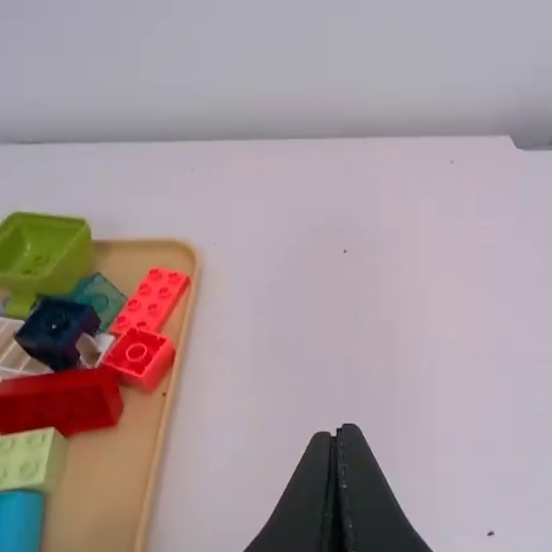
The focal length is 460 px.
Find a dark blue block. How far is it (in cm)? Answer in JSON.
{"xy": [57, 330], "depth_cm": 26.8}
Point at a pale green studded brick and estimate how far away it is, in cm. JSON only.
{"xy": [20, 460], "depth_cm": 24.7}
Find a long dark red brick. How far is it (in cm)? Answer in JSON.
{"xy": [57, 399], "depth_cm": 26.1}
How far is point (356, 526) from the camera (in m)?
0.06
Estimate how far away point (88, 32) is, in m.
0.44
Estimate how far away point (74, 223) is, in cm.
33.5
